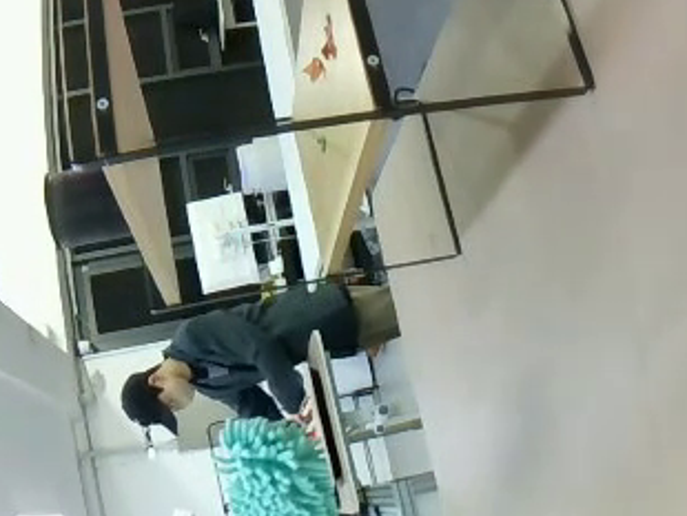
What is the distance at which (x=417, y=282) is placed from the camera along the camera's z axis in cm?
113.1

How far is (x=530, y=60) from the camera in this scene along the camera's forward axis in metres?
0.629

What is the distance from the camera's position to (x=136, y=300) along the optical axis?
5.533 metres

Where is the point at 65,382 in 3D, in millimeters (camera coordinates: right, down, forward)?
(-1944, 828, 5265)

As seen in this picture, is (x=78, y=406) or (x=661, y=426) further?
(x=78, y=406)

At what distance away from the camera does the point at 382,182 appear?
49.08 inches

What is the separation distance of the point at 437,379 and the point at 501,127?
0.489 metres

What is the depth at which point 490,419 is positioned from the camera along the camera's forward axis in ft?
2.954

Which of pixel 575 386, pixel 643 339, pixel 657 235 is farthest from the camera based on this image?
pixel 575 386

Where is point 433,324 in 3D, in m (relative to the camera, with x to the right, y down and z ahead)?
(0.122, 0.090, 1.078)

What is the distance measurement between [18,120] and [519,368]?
523.1 centimetres

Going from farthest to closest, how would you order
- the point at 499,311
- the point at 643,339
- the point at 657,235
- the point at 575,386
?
the point at 499,311 > the point at 575,386 > the point at 643,339 > the point at 657,235

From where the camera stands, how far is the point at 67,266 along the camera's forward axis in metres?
5.366

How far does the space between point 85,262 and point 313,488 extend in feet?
16.845

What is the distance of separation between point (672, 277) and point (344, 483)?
6.732ft

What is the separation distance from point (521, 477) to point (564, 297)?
275 mm

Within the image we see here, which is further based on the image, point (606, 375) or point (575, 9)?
point (606, 375)

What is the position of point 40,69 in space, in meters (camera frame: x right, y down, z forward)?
(-2.185, -1.372, 5.368)

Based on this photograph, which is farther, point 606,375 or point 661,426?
point 606,375

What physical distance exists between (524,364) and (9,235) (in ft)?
16.384

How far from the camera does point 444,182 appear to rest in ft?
3.030

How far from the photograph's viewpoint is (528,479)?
81.0cm

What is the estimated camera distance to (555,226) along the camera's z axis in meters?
0.644
